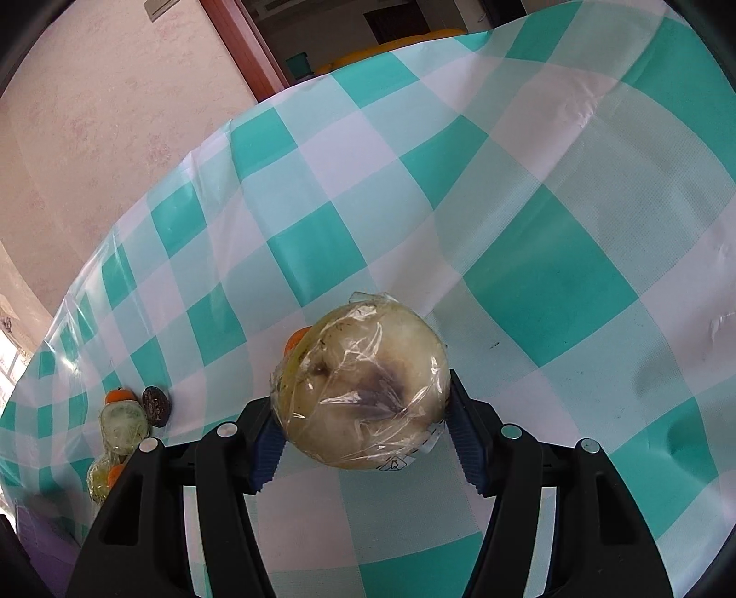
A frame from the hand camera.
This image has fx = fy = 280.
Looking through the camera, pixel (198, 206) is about 22 centimeters away.
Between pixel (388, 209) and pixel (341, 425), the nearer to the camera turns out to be pixel (341, 425).
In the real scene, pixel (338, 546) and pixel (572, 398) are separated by 13 centimeters, point to point.
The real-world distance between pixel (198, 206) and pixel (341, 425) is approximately 24 centimeters.
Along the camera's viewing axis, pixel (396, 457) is 8 centimeters out.
